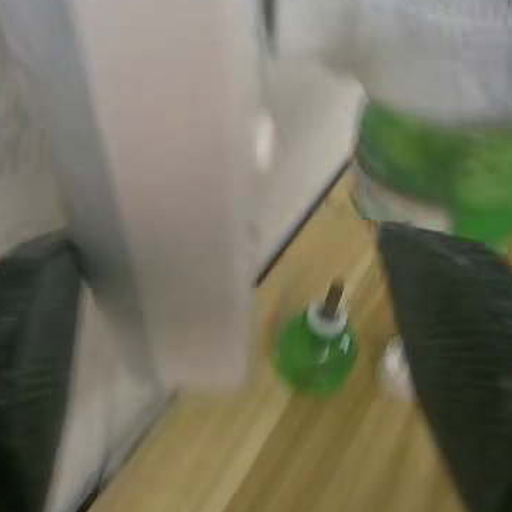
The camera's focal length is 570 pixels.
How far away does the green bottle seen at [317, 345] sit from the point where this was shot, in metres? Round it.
0.31 metres
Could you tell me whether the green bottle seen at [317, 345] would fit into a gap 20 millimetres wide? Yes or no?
no
